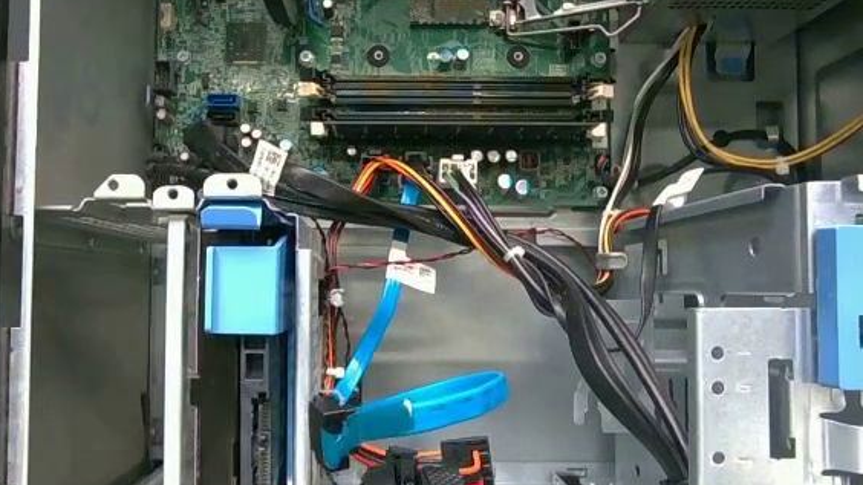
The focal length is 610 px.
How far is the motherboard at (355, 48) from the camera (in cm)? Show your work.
True span ≈ 24.2 cm
Edge pixels: (158, 48), (609, 48)
Span in pixels = 609 - 158 = 451 px
Depth = focal length · true span / span in pixels = 610 · 24.2 / 451 = 32.7 cm
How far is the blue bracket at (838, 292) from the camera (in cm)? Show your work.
True span ≈ 4.4 cm
Edge pixels: (838, 227), (838, 387)
Span in pixels = 387 - 227 = 160 px
Depth = focal length · true span / span in pixels = 610 · 4.4 / 160 = 16.8 cm
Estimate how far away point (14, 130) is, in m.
0.172
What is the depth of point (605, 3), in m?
0.301
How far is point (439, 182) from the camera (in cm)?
29.2
